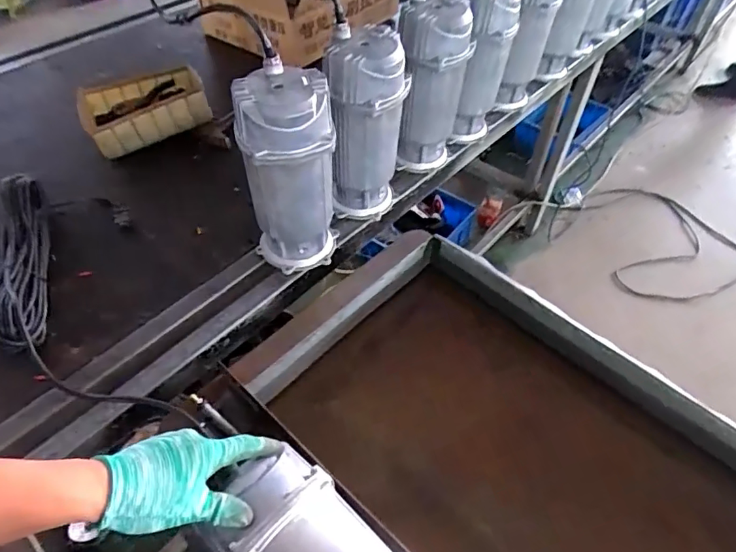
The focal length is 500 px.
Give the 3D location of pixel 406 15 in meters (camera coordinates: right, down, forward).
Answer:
(0.062, -0.414, 0.795)

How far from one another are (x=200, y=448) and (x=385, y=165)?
559 millimetres

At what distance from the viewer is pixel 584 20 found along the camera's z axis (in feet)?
3.893

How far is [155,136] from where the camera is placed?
1.045 m

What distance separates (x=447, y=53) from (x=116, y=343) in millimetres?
699

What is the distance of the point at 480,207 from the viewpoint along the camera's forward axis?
6.696ft

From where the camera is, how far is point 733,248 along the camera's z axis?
6.819 ft

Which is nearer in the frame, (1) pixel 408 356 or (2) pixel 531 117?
(1) pixel 408 356

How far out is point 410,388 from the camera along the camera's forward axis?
879 millimetres

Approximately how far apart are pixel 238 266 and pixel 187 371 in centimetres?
18.7

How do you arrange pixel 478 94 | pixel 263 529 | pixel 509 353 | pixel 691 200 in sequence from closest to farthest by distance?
pixel 263 529
pixel 509 353
pixel 478 94
pixel 691 200

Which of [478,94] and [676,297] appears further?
[676,297]

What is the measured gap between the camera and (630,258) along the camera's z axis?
1.983 m

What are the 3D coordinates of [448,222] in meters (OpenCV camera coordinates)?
(0.321, -0.212, 1.990)

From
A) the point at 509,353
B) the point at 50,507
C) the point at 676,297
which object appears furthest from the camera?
the point at 676,297

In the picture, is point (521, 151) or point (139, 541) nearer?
point (139, 541)

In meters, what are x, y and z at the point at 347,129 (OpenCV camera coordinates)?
(-0.032, -0.224, 0.768)

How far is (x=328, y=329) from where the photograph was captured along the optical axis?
2.608ft

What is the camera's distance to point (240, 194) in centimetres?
98.0

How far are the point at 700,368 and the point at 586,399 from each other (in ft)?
3.673

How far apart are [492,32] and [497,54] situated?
0.046 m

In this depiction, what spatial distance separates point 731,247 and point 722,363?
653 mm

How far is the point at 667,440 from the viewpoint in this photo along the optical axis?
75.9 cm
